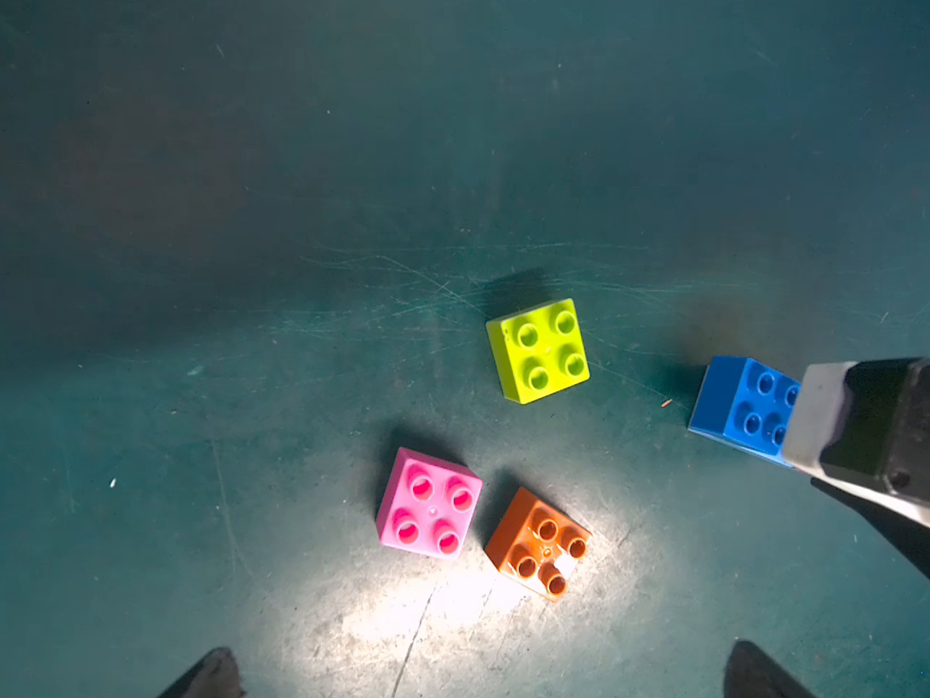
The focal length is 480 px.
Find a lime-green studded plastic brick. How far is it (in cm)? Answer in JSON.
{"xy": [539, 350], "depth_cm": 18.6}
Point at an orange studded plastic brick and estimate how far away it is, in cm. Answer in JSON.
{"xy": [539, 541], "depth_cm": 19.6}
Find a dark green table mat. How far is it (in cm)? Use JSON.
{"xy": [99, 170], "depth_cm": 15.5}
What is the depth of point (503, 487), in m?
0.207
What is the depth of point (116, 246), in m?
0.158
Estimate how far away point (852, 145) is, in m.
0.243
